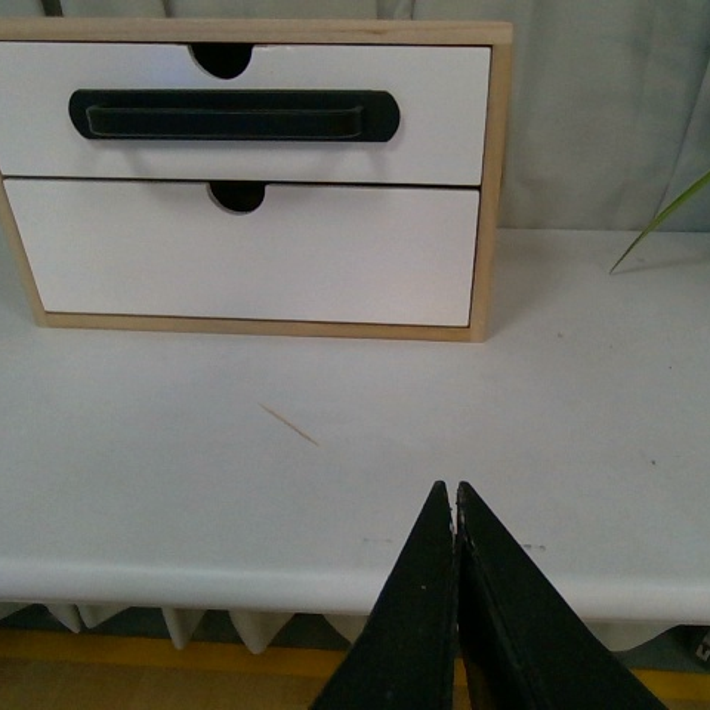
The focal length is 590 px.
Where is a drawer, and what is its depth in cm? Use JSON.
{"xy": [323, 252], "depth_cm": 40.5}
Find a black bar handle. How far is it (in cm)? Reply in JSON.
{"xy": [336, 117], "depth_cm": 33.3}
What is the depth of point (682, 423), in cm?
36.1
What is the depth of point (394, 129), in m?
0.352
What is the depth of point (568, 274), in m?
0.550
